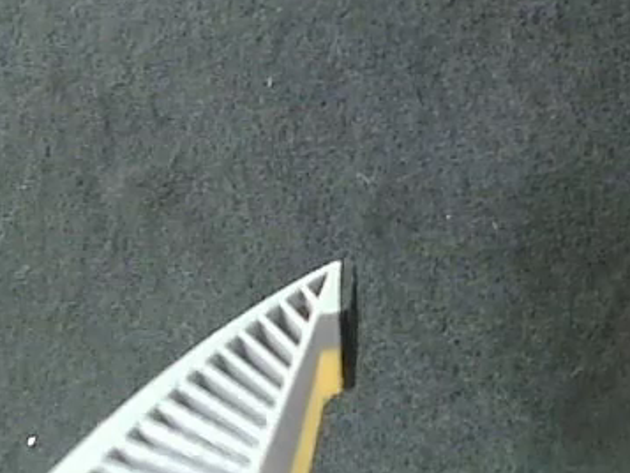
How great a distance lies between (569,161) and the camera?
150 millimetres

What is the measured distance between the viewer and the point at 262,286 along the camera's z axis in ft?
0.592

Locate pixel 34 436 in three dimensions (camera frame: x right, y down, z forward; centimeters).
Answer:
(-6.7, 4.8, 20.7)

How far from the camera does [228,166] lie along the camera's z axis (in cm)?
18.9

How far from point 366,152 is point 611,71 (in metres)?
0.053

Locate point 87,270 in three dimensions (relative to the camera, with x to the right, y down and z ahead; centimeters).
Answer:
(-5.6, 0.8, 20.6)

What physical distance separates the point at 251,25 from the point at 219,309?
67 millimetres

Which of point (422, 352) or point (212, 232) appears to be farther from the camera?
point (212, 232)

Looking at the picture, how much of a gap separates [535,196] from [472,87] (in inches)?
1.06

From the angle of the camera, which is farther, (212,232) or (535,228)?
(212,232)

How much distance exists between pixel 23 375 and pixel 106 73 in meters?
0.078

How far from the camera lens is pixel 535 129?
0.154 meters

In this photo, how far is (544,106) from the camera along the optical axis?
0.505ft

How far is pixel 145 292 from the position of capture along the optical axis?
196mm

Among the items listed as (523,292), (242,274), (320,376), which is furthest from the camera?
(242,274)

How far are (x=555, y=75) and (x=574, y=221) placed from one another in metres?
0.030

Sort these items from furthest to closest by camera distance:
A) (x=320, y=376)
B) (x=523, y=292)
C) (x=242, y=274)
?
(x=242, y=274), (x=523, y=292), (x=320, y=376)

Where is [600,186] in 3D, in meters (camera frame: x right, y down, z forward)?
(0.054, -0.009, 0.147)

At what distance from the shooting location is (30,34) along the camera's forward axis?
22.7 centimetres

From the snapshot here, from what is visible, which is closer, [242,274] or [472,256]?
[472,256]

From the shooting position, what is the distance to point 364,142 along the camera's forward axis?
0.172m

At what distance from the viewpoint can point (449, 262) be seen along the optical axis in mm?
160

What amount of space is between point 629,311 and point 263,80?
9.6cm
